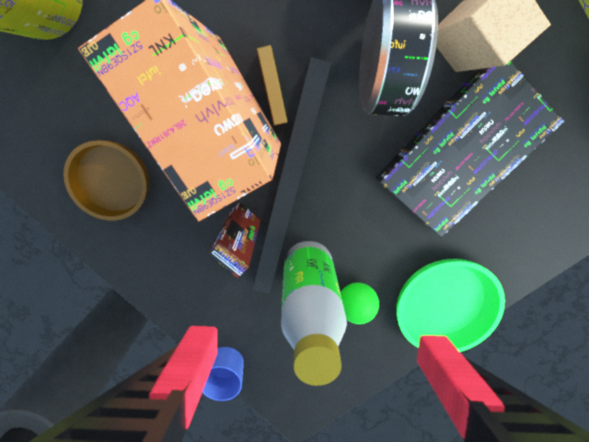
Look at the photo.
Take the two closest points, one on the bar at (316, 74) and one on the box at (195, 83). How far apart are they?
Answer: 0.3 inches
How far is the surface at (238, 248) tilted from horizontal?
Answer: 90°
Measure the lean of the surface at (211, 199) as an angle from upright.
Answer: 90°
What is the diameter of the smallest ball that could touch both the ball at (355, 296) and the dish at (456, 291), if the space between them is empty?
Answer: 0.8 inches
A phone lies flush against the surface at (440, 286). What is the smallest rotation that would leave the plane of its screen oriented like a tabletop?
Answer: 0°
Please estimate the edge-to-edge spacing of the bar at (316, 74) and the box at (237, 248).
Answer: 0.3 inches
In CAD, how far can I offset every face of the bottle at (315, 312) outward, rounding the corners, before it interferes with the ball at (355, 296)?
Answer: 0.6 inches
